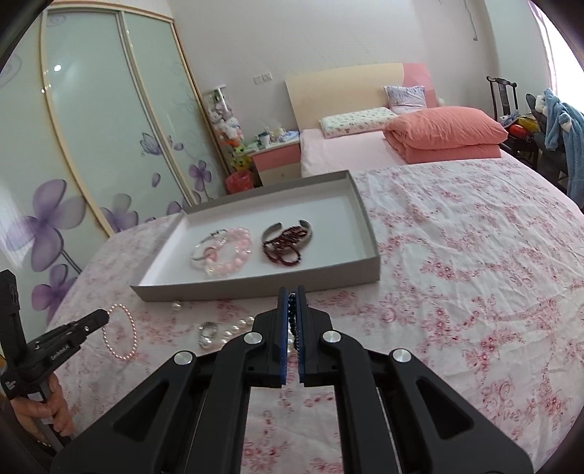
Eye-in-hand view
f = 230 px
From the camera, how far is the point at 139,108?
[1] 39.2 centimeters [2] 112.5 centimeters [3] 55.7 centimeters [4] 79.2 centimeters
2
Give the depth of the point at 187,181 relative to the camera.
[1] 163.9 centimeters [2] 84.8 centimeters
1
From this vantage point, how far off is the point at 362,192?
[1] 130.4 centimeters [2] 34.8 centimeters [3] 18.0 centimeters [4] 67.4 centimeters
2
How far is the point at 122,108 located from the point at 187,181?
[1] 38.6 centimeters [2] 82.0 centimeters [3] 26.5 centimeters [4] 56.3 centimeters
2
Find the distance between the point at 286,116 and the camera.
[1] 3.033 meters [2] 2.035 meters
2
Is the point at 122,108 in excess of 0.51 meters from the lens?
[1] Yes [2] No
1
